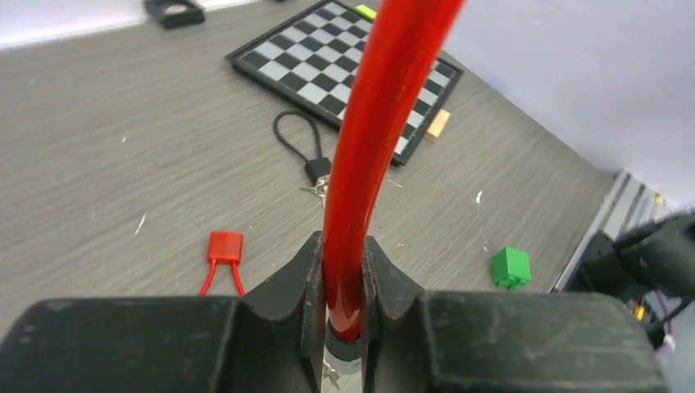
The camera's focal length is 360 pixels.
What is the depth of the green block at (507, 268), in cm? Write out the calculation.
Actual size ≈ 4.4 cm
Opposite edges: (492, 268), (530, 268)
Size in pixels = 530 − 492 = 38 px
Depth = focal length × actual size ÷ size in pixels = 360 × 4.4 ÷ 38 = 41.7 cm
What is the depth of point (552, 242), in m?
0.52
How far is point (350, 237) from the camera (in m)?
0.09
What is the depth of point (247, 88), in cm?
53.4
